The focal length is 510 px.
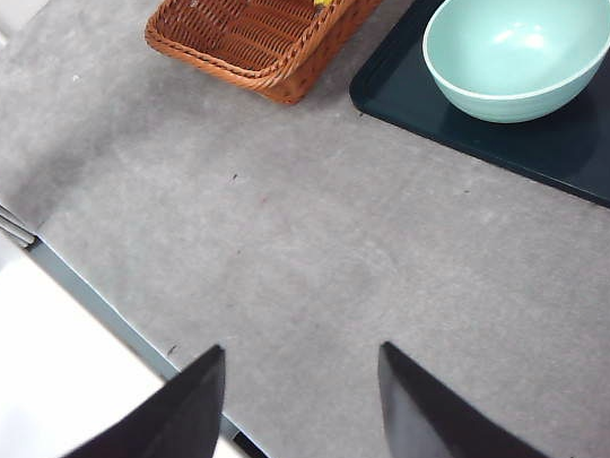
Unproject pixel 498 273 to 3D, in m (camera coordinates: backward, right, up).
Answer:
(-0.332, 0.125, -0.029)

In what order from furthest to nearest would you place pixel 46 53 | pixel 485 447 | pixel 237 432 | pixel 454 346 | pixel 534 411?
pixel 46 53, pixel 237 432, pixel 454 346, pixel 534 411, pixel 485 447

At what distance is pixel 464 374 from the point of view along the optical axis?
309 mm

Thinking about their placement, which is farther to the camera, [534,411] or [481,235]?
[481,235]

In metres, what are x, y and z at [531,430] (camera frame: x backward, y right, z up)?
(-0.284, 0.126, -0.112)

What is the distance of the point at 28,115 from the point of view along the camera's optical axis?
60.7 cm

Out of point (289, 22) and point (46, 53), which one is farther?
point (46, 53)

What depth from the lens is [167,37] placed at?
505mm

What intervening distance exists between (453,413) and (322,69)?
1.378 ft

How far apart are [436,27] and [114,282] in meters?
0.330

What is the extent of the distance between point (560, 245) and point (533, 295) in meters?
0.038

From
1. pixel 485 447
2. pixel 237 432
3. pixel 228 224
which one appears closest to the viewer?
pixel 485 447

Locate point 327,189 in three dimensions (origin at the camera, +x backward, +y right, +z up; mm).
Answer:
(-409, 18, 32)

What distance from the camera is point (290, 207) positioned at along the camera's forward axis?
41.3 cm

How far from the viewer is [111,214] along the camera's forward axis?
0.480m

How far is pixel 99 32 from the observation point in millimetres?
641

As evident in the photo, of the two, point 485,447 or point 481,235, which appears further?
point 481,235

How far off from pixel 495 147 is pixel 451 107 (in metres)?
0.053

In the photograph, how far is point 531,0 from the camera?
1.256 feet

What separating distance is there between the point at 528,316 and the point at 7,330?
426 mm

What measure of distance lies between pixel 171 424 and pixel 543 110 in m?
0.332

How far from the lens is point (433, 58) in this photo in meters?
0.368

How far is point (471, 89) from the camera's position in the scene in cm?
39.9
